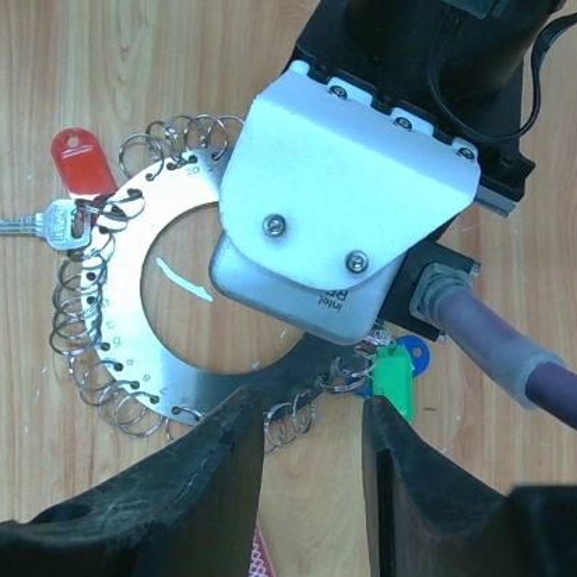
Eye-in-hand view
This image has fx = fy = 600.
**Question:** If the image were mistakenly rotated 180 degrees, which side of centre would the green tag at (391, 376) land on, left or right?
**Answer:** left

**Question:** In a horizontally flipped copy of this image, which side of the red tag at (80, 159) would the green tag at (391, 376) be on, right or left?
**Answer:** left

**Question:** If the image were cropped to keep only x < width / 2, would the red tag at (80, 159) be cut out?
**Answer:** no

